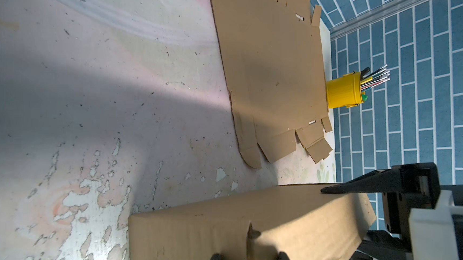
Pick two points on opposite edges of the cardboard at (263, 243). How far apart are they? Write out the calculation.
Real size ≈ 23.6 cm
Endpoints: (130, 246), (360, 241)
Size in pixels = sqrt((360 - 130)^2 + (246 - 241)^2) = 230 px
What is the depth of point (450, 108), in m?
0.587
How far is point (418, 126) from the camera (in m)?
0.638
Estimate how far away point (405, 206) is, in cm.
17.8
